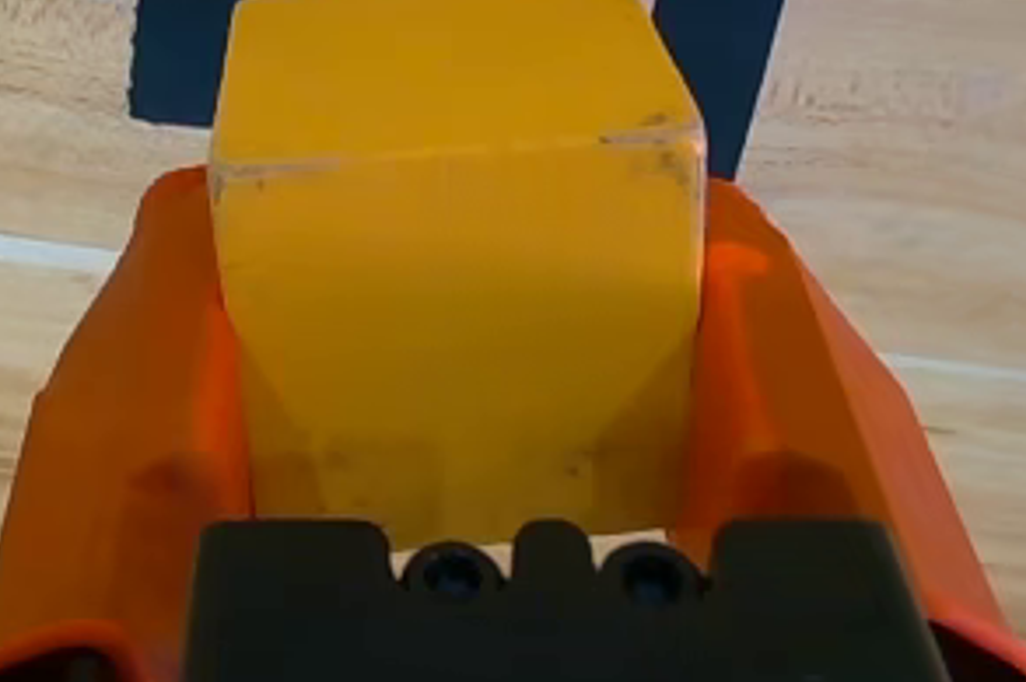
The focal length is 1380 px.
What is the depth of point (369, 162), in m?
0.109
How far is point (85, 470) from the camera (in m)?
0.100
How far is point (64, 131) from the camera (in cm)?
23.3
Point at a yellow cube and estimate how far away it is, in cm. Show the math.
Location: (453, 166)
Opposite edges: (221, 276), (703, 243)
Apparent span = √((703 − 221)² + (276 − 243)²) = 483 px
True span ≈ 4.0 cm
Depth = focal length × true span / apparent span = 1380 × 4.0 / 483 = 11.4 cm
